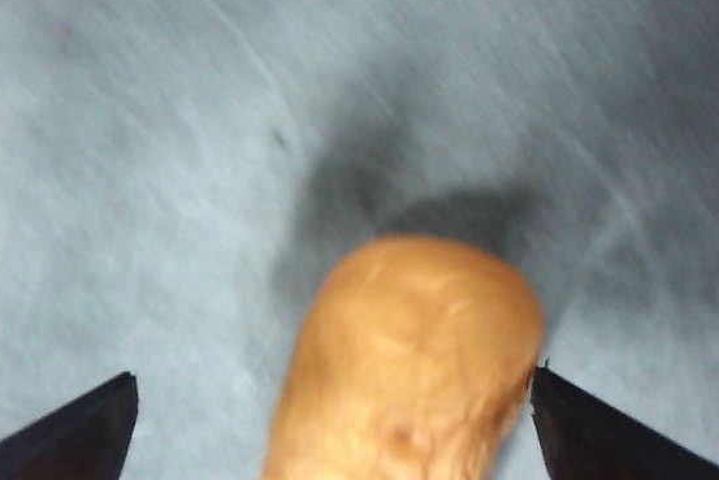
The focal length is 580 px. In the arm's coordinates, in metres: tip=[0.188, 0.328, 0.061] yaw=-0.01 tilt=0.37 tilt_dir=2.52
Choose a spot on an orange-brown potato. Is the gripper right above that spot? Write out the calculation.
Orange-brown potato: at (401, 397)
Spot straight below the gripper: (338, 390)
Error right in the picture ~ 0.015 m
Error up in the picture ~ 0.004 m
Picture right, in the arm's axes = (cos(yaw), sin(yaw)) = (cos(-0.01), sin(-0.01)) = (1.000, -0.010)
Picture up, in the arm's axes = (-sin(yaw), cos(yaw)) = (0.010, 1.000)
Move = error right * picture right + error up * picture up = 0.015 * (1.000, -0.010) + 0.004 * (0.010, 1.000) = (0.015, 0.004) m
Goal = tip + move = (0.188, 0.328) + (0.015, 0.004) = (0.203, 0.332) m
Distance to move = sqrt(0.015**2 + 0.004**2) = 0.016 m
Lined up (within 0.02 m)? 0.016 < 0.02, so yes
